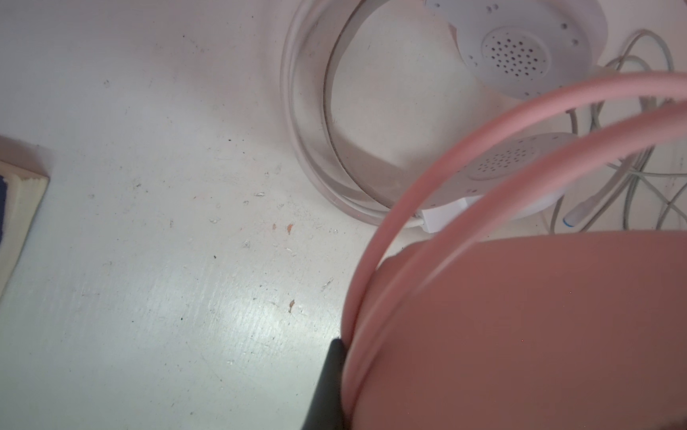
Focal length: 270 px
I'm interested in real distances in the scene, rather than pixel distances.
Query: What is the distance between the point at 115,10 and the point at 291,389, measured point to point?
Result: 297 mm or so.
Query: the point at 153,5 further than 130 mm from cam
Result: yep
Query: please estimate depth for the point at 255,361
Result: 234 mm, roughly.
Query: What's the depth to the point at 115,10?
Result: The depth is 165 mm.
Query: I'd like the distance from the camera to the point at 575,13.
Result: Estimated at 151 mm.
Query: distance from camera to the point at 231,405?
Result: Somewhere near 235 mm.
